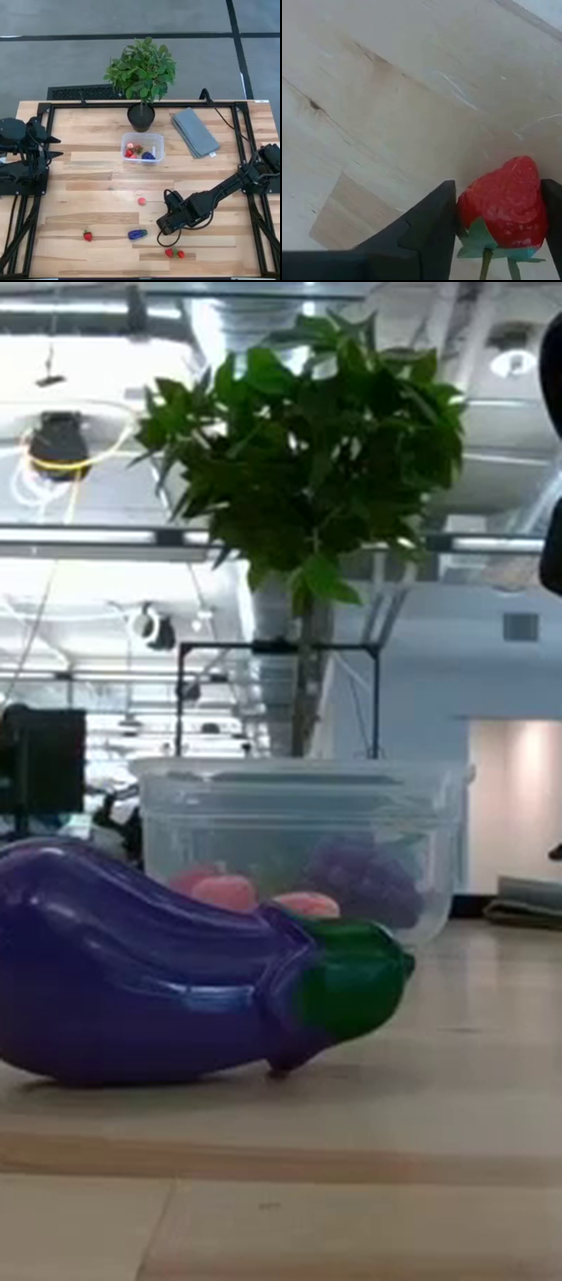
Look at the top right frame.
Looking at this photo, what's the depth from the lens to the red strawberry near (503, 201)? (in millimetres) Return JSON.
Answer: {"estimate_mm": 87}
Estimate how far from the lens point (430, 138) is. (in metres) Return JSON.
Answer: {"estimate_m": 0.116}
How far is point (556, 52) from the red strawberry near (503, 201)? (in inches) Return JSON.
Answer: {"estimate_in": 2.2}
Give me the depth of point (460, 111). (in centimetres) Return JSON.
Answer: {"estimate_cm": 11.0}
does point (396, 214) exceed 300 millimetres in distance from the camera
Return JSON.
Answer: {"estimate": false}
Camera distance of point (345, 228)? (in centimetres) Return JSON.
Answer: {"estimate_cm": 13.6}
